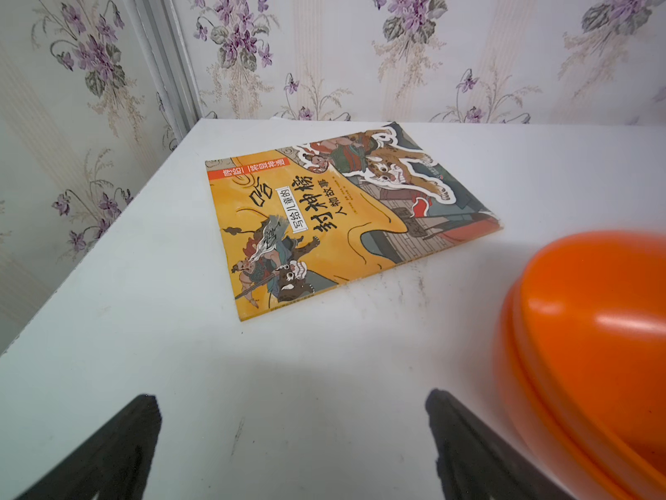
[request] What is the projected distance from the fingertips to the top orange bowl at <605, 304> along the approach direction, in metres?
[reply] 0.045 metres
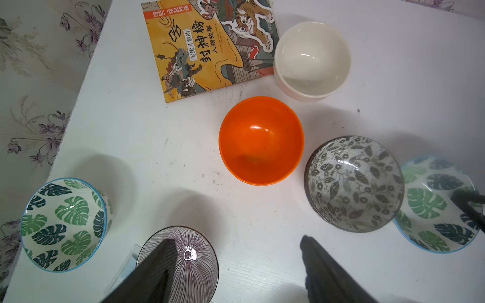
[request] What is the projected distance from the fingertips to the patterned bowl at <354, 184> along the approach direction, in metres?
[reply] 0.148 metres
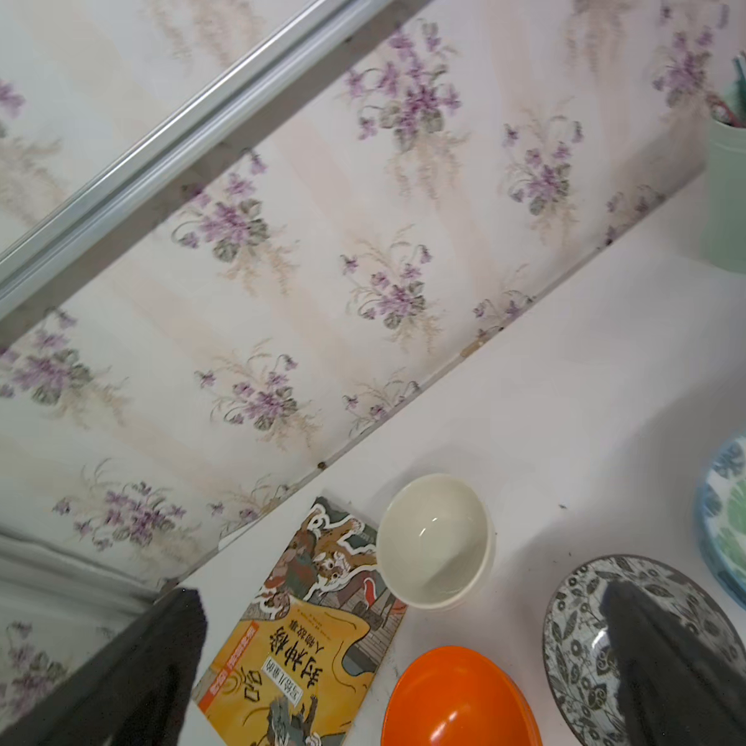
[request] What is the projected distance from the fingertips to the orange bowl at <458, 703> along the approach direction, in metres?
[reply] 0.117 metres
